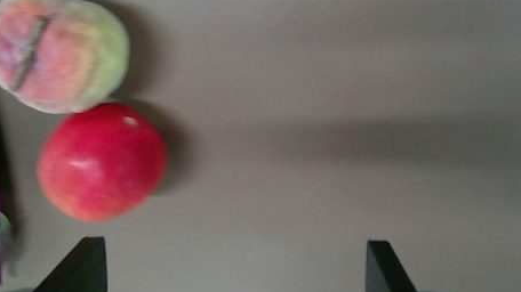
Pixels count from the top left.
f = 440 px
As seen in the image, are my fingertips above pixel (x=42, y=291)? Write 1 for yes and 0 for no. 1.
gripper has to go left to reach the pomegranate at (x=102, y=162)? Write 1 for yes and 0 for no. 1
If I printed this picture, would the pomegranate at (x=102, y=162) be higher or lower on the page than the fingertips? Higher.
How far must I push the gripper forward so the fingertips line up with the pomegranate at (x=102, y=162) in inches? 4 inches.
